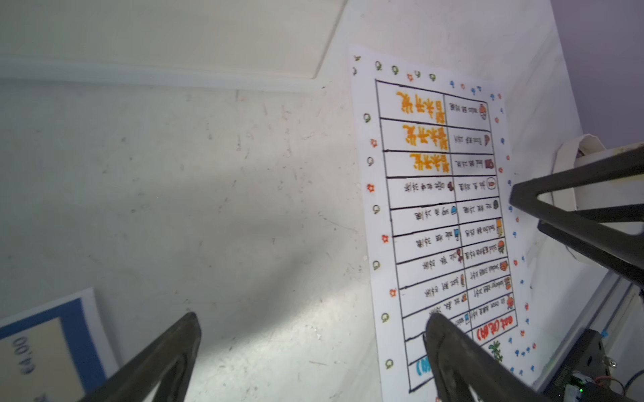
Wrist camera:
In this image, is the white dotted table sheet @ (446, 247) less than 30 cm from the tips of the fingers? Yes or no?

yes

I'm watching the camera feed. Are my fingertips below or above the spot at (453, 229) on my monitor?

below

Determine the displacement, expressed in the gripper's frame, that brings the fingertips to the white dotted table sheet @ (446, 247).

11.3 cm right, 3.7 cm down, 9.5 cm forward

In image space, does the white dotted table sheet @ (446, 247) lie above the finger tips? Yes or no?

yes

